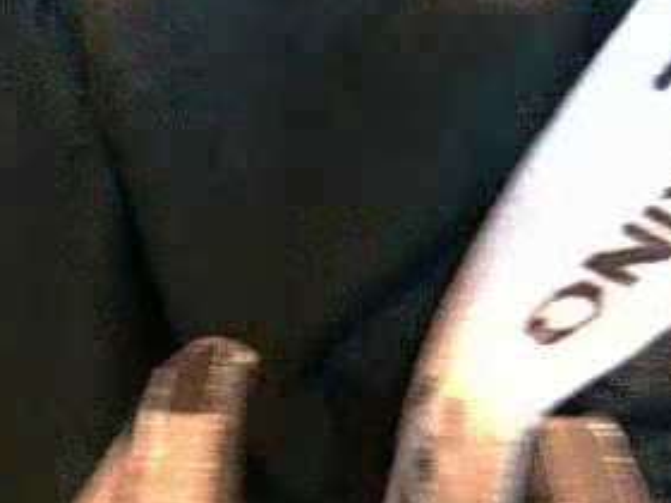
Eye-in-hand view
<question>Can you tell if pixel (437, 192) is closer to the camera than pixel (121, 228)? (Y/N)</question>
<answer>Y</answer>
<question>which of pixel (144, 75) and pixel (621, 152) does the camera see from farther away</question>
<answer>pixel (144, 75)</answer>
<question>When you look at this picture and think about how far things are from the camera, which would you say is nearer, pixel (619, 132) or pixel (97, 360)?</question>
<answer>pixel (619, 132)</answer>
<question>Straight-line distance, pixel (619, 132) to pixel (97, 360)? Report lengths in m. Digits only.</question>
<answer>0.064</answer>
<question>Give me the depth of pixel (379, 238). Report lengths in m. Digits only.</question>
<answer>0.102</answer>
